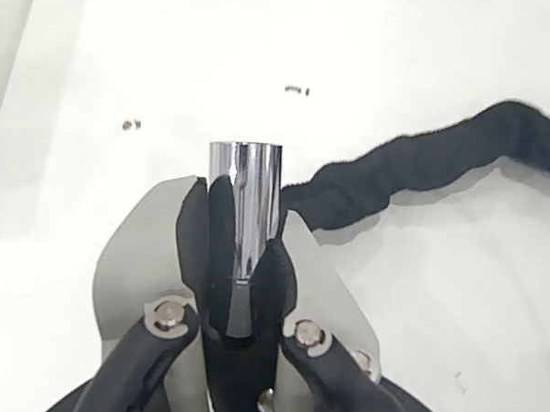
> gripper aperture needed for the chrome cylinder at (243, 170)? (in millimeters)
Somewhere near 16 millimeters.
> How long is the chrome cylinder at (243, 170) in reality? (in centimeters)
My estimate is 5.1 centimeters.
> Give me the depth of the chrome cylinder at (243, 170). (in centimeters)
Somewhere near 11.6 centimeters.
